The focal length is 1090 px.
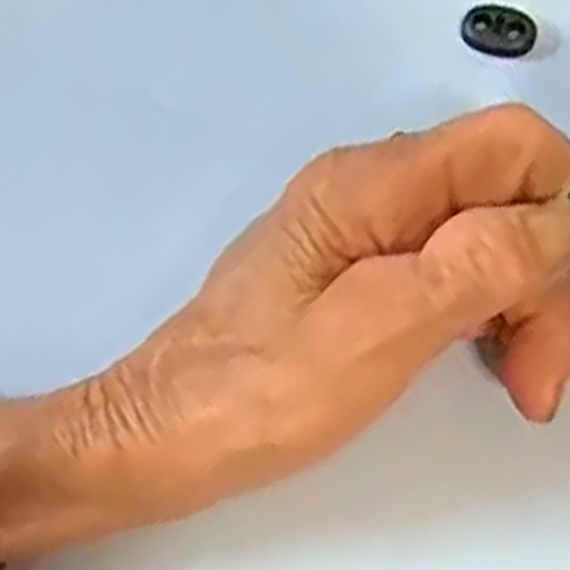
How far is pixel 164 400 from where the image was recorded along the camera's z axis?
9.59 inches

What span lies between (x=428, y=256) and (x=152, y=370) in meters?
0.067

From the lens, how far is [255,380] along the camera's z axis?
0.235 meters

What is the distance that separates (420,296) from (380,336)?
0.012m

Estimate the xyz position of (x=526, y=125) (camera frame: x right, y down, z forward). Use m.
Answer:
(0.054, -0.036, 0.244)

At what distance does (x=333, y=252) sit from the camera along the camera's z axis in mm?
242

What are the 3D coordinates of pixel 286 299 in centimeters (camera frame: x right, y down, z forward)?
(0.0, 0.3, 23.6)

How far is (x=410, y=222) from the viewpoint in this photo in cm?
24.4

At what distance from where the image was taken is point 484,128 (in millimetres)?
242

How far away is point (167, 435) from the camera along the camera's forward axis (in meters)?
0.243

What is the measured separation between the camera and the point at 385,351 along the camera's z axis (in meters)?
0.230

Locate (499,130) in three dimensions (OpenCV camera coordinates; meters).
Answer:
(0.048, -0.034, 0.242)

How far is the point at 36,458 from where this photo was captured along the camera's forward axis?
0.249m

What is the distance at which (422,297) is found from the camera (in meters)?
0.229
